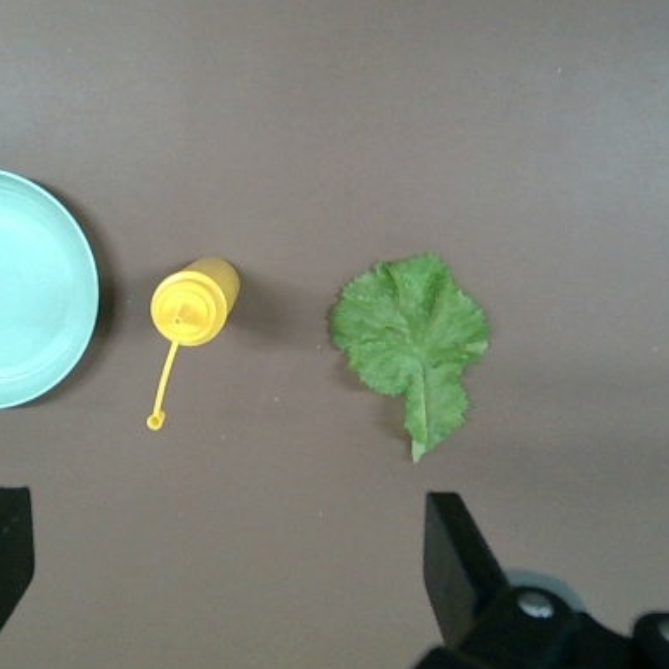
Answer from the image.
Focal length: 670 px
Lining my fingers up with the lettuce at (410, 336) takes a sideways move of 12.2 cm to the right.
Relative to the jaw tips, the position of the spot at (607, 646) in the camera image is lower.
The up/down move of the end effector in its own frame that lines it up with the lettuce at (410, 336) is 4.5 cm down.
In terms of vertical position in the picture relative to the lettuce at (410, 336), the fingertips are further down.
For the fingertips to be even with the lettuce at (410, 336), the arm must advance 38.3 cm.
